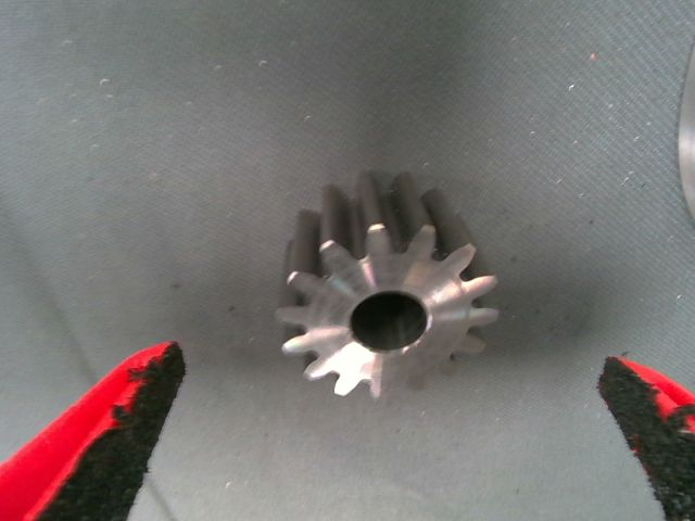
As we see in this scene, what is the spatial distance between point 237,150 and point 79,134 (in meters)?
0.03

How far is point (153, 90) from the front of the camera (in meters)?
0.08

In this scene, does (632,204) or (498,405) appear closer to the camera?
(632,204)

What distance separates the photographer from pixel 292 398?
12.5 centimetres

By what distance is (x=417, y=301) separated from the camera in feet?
0.27

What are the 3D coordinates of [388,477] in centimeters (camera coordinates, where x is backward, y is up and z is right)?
(-15.0, -7.6, 1.2)

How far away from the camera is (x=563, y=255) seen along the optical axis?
0.339ft

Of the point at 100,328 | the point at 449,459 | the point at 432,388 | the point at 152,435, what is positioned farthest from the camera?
the point at 449,459

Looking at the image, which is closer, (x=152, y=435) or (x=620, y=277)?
(x=152, y=435)

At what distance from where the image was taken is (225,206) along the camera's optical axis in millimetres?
91

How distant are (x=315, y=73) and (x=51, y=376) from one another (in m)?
0.11

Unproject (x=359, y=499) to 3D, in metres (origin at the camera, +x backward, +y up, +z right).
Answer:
(-0.158, -0.088, 0.002)

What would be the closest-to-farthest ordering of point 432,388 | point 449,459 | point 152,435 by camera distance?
point 152,435
point 432,388
point 449,459

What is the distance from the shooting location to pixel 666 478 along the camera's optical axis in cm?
7.2

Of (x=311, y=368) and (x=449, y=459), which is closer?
(x=311, y=368)

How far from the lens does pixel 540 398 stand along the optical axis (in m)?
0.13

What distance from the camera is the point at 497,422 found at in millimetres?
137

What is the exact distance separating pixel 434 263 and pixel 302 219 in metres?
0.03

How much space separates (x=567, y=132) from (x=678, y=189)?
0.106ft

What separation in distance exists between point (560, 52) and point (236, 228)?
0.07 metres

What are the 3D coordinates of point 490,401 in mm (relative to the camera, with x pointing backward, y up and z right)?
(-131, -42, 42)

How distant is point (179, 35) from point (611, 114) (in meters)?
0.09

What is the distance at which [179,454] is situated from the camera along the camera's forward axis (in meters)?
0.14
